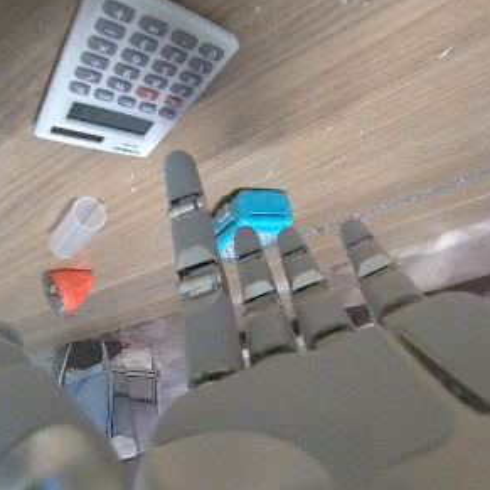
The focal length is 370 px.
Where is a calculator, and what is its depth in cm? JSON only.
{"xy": [145, 53], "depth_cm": 14.1}
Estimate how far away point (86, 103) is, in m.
0.160
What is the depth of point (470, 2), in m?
0.156
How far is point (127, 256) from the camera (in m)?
0.393
